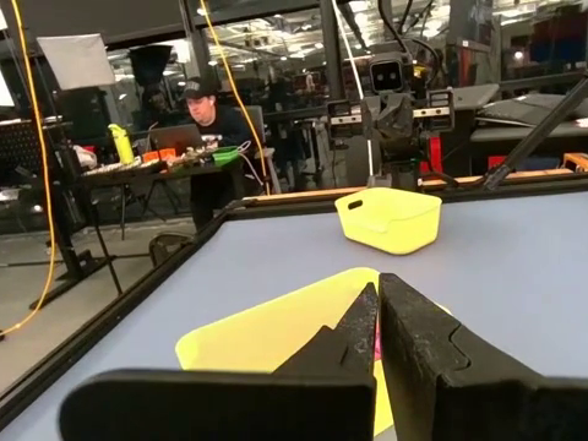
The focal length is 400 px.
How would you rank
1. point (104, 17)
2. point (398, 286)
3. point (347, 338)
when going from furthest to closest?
point (104, 17) → point (398, 286) → point (347, 338)

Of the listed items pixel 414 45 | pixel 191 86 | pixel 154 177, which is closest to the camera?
pixel 414 45

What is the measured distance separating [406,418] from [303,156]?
11.611ft

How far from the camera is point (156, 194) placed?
3.69 metres

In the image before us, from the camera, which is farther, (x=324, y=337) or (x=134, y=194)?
(x=134, y=194)

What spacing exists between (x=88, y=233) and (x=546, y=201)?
3.56 m

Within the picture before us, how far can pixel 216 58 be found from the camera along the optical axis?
3519 millimetres

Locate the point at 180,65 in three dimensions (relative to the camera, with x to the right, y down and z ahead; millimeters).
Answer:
(-981, -1355, 3573)

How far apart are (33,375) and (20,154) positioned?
216.5 centimetres

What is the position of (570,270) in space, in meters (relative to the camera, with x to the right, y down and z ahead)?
(0.317, 0.057, 0.426)

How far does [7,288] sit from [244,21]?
9.041 ft

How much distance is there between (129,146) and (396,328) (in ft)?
8.49

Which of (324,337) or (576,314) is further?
(576,314)

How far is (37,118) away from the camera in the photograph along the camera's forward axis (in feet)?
6.36

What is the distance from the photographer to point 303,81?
11.538 ft

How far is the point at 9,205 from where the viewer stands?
2.35 m

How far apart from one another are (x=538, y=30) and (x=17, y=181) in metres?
3.66

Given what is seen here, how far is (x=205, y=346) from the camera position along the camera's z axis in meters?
0.33

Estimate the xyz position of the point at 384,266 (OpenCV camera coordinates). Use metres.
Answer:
(0.120, 0.061, 0.518)

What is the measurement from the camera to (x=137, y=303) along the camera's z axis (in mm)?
536

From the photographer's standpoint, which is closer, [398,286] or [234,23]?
[398,286]

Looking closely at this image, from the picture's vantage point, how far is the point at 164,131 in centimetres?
237.0

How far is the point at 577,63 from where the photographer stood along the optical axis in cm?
285.2
